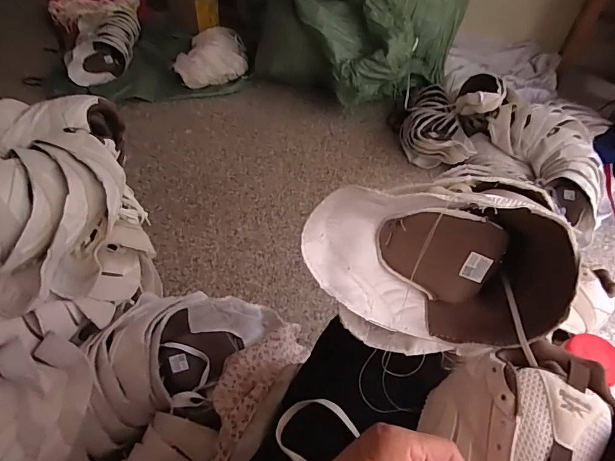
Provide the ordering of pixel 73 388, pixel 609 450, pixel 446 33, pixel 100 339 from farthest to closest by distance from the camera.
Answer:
pixel 446 33
pixel 100 339
pixel 73 388
pixel 609 450

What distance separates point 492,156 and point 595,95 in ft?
2.687

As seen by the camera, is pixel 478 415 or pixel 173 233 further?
pixel 173 233

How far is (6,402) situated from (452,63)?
1.657 m

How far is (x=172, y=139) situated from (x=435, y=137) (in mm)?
807

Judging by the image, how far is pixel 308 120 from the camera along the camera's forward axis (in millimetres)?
1393

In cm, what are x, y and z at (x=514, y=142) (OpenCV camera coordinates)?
(55.5, -23.7, 110.1)

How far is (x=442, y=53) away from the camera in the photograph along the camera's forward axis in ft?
4.609

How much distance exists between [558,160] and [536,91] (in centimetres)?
61.7

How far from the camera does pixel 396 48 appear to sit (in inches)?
48.46

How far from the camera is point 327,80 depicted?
141.6 centimetres

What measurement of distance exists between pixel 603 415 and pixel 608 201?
41.87 inches

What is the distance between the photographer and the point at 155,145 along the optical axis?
4.108ft

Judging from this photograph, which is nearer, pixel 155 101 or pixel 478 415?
pixel 478 415

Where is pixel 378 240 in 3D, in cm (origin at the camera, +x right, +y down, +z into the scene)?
(6.2, 0.9, 35.6)

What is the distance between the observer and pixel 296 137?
1331mm

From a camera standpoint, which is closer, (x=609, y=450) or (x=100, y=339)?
(x=609, y=450)

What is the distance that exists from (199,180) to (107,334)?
660 millimetres

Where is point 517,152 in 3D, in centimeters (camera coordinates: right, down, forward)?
(56.7, -21.0, 110.7)

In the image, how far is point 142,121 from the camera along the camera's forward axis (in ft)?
4.408

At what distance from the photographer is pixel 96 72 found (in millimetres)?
1433

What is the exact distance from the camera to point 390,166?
127.2 cm

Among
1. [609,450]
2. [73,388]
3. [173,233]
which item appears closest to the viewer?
[609,450]
